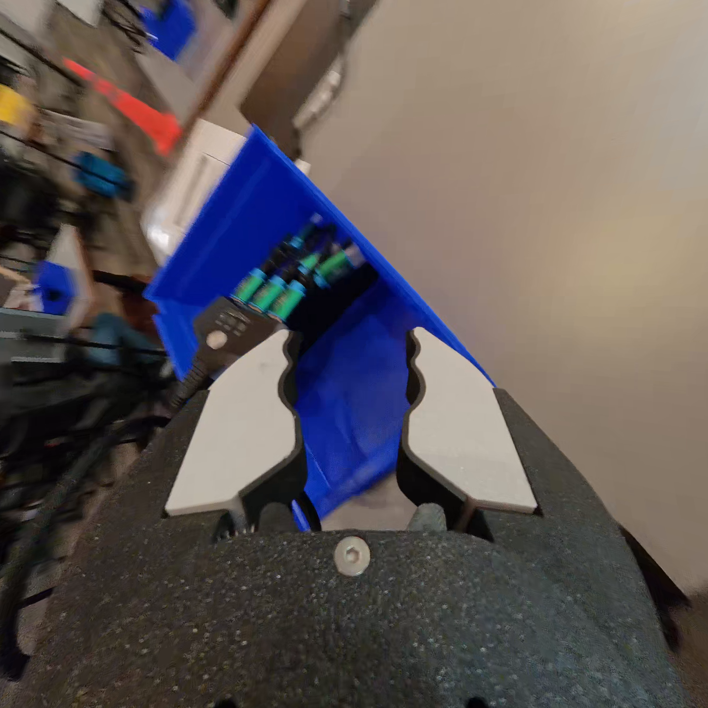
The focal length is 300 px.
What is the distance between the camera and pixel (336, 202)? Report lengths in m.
0.342 metres.
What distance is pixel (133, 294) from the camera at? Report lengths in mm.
2302 millimetres.
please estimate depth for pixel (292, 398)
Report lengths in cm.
10.5 centimetres.
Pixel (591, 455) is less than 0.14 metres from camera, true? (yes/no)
No.
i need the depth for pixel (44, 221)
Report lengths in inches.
110.2 inches.
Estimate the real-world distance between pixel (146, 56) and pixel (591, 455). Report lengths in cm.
248.3 centimetres.
